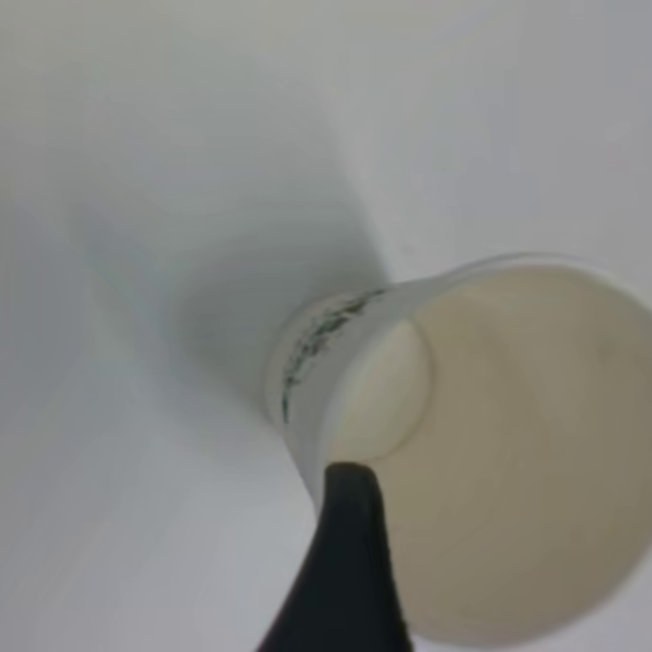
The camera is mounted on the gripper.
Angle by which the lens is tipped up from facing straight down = 18 degrees
